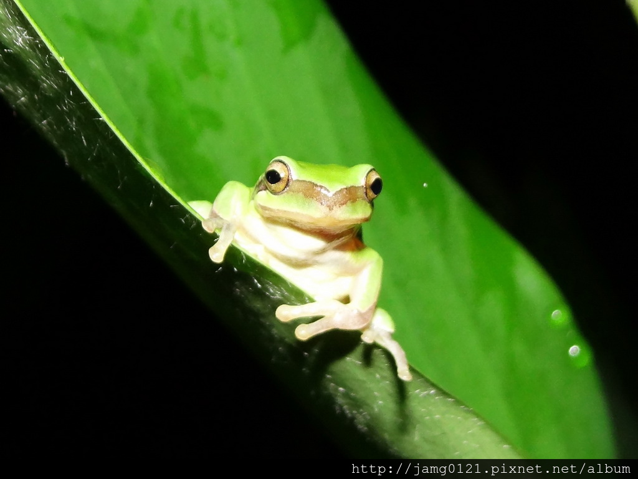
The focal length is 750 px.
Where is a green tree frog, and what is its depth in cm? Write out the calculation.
Position in the image: (313, 244)
Edges: (260, 177), (410, 378)
Apparent span = √((410 - 260)² + (378 - 177)²) = 251 px
Real span ≈ 2.3 cm
Depth = focal length × real span / apparent span = 750 × 2.3 / 251 = 6.9 cm
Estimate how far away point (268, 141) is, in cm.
6.7
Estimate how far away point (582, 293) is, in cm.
8.1
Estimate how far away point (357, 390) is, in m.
0.05
